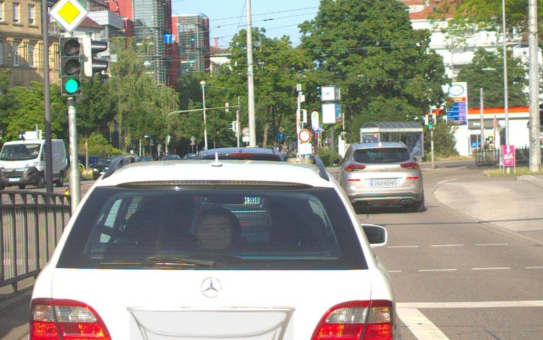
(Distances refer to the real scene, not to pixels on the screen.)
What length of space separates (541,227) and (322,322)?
20.1 metres

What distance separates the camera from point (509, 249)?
2135cm

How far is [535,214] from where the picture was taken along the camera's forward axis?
2940 cm

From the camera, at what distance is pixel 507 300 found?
47.7ft

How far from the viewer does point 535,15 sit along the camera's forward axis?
228 ft

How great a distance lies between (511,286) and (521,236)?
330 inches

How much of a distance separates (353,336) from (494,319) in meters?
7.21

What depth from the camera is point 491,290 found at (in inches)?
610

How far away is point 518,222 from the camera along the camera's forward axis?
88.9ft

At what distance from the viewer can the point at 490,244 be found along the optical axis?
22.3 metres

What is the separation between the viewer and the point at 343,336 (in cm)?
598

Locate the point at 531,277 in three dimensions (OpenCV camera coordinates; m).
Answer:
(3.06, 1.25, 16.94)

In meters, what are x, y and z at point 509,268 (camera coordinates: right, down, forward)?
(3.03, 1.24, 18.36)

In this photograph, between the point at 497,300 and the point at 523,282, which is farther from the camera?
the point at 523,282

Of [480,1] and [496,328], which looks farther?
[480,1]

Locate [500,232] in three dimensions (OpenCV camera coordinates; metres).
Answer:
(4.03, 1.08, 25.35)

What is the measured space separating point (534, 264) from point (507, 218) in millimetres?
9859

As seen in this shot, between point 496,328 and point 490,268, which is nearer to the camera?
point 496,328

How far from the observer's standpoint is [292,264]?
6.87 m

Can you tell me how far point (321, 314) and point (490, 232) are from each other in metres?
19.7

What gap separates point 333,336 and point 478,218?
78.5 ft

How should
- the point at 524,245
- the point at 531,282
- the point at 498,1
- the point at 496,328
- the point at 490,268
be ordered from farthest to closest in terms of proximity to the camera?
the point at 498,1, the point at 524,245, the point at 490,268, the point at 531,282, the point at 496,328

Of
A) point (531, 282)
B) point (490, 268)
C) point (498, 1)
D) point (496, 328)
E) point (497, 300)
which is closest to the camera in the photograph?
point (496, 328)
